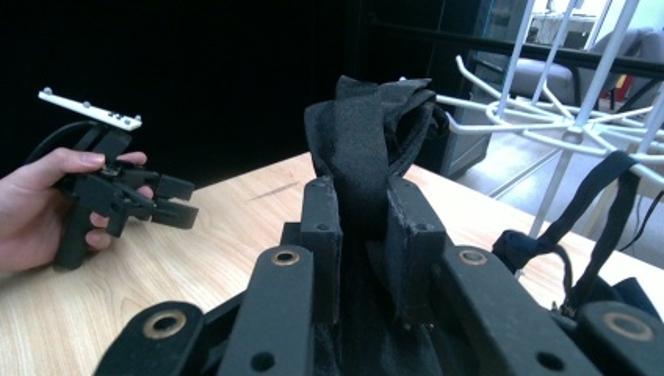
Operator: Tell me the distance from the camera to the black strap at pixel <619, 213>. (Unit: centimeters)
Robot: approximately 15.0 centimetres
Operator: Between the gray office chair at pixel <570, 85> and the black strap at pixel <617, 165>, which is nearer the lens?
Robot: the black strap
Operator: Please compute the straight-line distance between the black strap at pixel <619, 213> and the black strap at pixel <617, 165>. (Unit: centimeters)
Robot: approximately 2.2 centimetres
